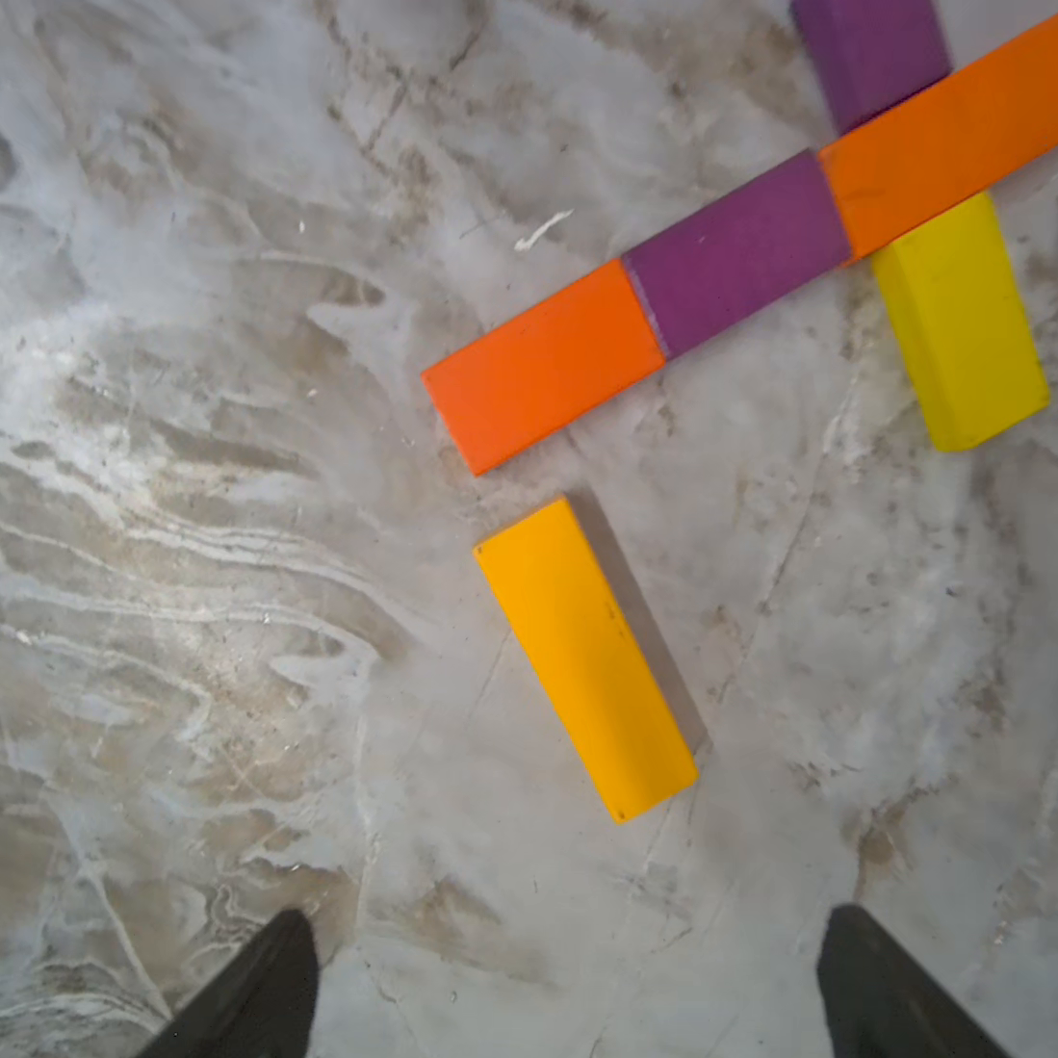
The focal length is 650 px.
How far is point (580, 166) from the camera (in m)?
0.179
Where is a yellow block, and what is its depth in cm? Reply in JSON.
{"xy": [537, 559], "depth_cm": 18.1}
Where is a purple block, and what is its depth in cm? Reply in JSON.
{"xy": [761, 243], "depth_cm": 17.5}
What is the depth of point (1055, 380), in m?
0.206
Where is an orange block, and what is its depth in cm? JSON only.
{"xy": [1012, 106], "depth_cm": 17.7}
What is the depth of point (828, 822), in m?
0.221
